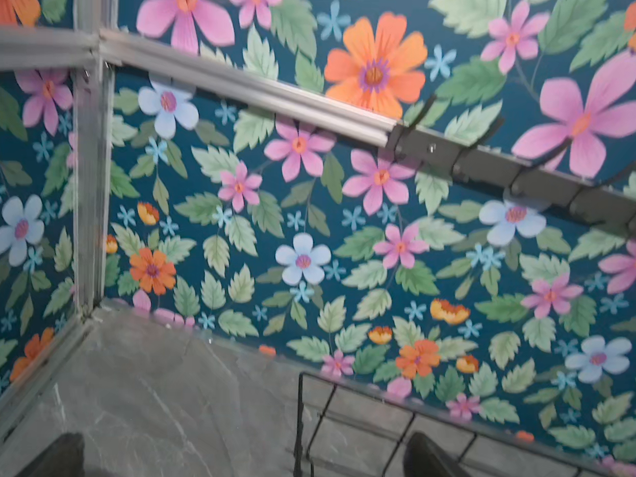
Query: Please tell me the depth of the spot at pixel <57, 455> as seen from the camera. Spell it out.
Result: seven centimetres
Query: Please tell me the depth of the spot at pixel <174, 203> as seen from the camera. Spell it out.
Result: fifty-two centimetres
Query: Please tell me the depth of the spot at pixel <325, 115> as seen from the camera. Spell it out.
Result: forty-five centimetres
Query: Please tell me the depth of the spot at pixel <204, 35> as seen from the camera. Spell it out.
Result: forty-three centimetres
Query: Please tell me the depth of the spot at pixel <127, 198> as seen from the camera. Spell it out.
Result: fifty-one centimetres
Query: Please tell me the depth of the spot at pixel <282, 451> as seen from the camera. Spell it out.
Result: forty-seven centimetres
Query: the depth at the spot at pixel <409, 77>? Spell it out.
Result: forty-six centimetres
